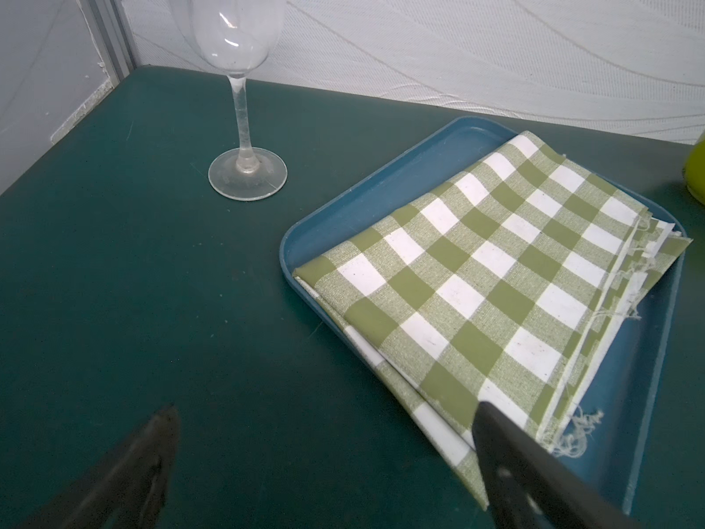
Prompt: Please tell me the depth of the spot at column 133, row 420 as seen from the camera. In cm, please. Format: JSON
Response: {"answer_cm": 14}

Prompt: Can you tell me which is farther away, the spot at column 89, row 99 or the spot at column 404, row 221? Format: JSON
Response: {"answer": "spot at column 89, row 99"}

Prompt: Of the spot at column 480, row 241 and the spot at column 363, row 415, which has the smaller depth? Format: JSON
Response: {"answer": "spot at column 363, row 415"}

Prompt: Depth ordering question: the spot at column 662, row 506 in front of the spot at column 443, row 417 relative to the camera? Format: JSON
Response: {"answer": false}

Prompt: Determine the distance from the spot at column 662, row 506 to the spot at column 443, row 417. In cm, please. Format: JSON
Response: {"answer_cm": 12}

